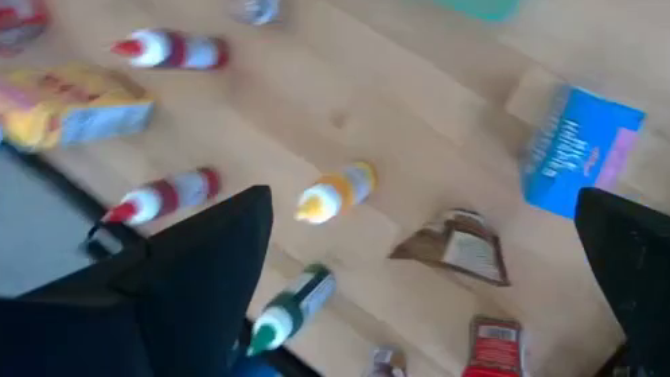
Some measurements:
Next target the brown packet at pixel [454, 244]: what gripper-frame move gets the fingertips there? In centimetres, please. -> Right by 3.8 cm / down by 13.8 cm / forward by 18.1 cm
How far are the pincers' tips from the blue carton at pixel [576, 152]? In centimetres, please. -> 16.1 cm
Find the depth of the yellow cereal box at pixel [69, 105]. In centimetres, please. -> 37.5 cm
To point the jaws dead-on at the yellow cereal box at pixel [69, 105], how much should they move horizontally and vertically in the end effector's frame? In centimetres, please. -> Left by 28.7 cm / down by 5.5 cm
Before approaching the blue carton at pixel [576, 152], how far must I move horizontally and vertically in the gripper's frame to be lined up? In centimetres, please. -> Right by 9.3 cm / down by 4.0 cm
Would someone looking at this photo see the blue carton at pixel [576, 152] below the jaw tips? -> No
